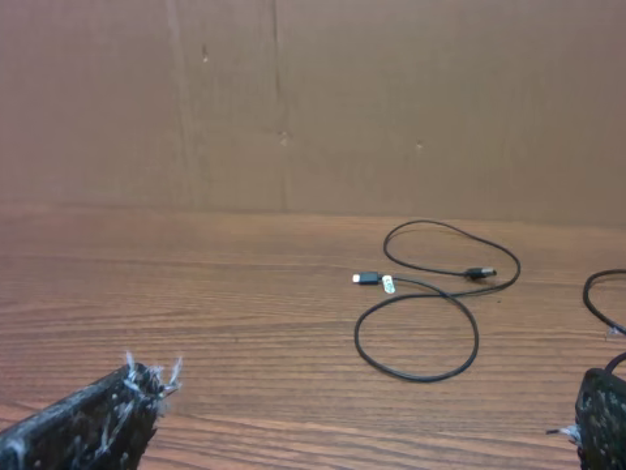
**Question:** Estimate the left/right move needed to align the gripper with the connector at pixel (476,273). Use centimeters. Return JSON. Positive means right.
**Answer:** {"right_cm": 11.2}

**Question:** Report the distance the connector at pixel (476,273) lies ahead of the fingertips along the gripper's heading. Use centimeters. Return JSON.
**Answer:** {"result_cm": 33.9}

